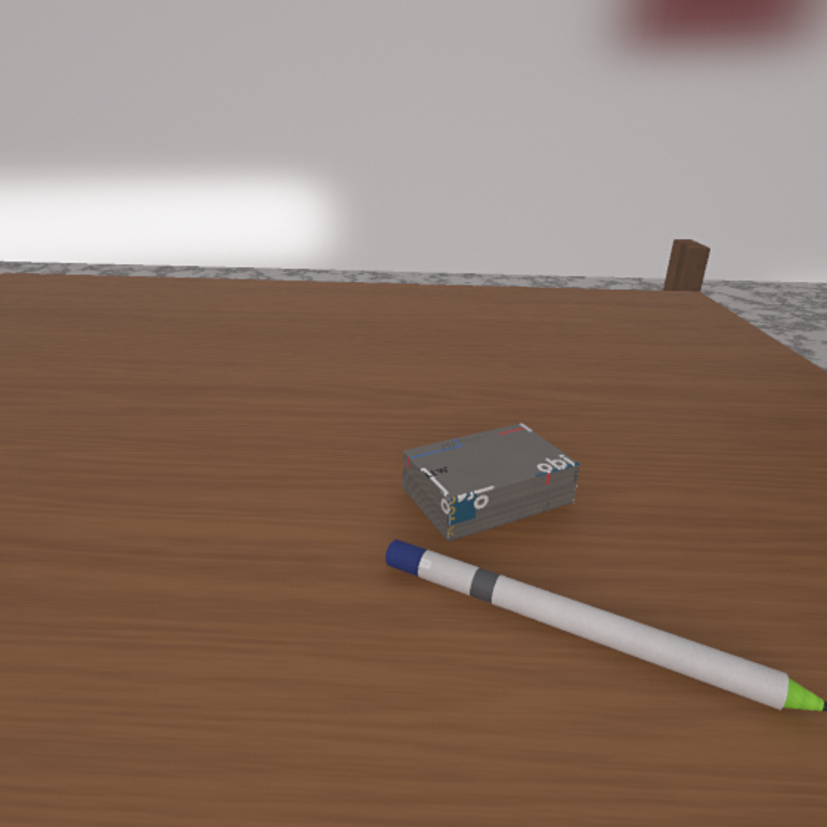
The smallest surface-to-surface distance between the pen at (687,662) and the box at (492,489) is 0.6 inches.
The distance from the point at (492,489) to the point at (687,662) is 3.5 inches.
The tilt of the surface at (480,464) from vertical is 90°.
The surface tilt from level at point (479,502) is 90°.
